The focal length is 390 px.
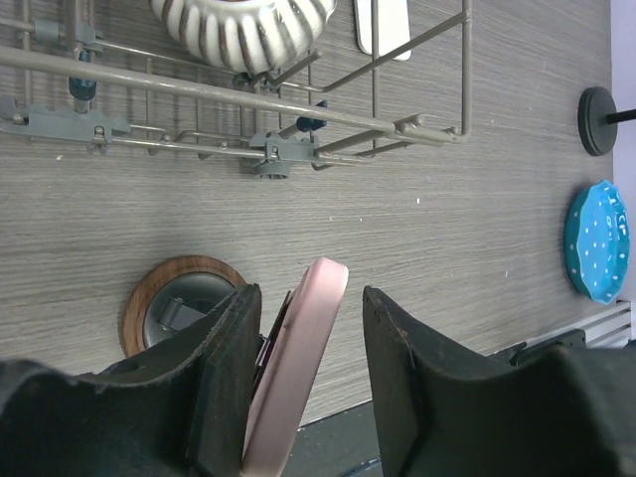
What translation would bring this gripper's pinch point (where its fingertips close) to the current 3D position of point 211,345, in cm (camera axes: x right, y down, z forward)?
(-2.0, 0.4, -6.5)

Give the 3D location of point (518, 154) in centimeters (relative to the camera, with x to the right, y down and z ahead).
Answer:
(26.4, -11.4, 51.3)

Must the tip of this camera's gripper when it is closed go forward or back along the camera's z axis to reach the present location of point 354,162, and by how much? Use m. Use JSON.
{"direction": "forward", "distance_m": 0.093}

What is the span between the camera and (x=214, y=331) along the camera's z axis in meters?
0.093

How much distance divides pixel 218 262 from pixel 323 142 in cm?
13.8

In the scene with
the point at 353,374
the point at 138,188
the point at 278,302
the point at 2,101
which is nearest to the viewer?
the point at 2,101

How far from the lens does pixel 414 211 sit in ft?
1.321

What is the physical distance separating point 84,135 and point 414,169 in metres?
0.309

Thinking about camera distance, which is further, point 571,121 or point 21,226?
point 571,121

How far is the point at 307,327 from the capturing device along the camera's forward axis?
0.411 ft

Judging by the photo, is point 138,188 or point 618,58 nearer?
point 138,188

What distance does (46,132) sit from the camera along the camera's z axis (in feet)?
0.534

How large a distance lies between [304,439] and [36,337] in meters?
0.214

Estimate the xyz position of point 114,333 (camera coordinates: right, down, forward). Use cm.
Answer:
(-13.1, 6.0, 24.9)

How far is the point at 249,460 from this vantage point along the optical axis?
10.5 cm

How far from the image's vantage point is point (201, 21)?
17.4 centimetres

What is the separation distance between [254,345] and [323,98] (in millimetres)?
270

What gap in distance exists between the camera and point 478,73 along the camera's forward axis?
1.520 ft

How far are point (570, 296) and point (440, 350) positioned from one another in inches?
25.15

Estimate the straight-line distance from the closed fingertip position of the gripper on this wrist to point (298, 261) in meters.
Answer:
0.176

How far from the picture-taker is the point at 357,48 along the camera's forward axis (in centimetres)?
35.9

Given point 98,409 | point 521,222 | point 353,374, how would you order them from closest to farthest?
point 98,409 < point 353,374 < point 521,222

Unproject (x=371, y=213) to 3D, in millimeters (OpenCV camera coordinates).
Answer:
(49, -26, 369)

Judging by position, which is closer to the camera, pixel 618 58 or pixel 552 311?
pixel 552 311

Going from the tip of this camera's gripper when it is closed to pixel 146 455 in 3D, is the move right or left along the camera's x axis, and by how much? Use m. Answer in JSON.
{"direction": "left", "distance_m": 0.019}

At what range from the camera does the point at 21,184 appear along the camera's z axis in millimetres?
222

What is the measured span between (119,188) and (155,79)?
0.163 meters
